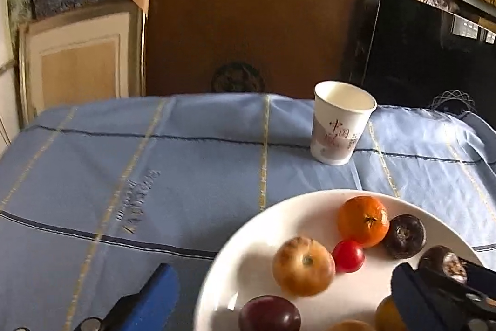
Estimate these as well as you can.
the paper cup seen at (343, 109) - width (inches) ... 2
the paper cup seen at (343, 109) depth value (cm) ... 29
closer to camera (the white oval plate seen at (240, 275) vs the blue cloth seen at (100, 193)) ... white oval plate
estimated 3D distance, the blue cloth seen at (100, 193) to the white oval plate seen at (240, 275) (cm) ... 19
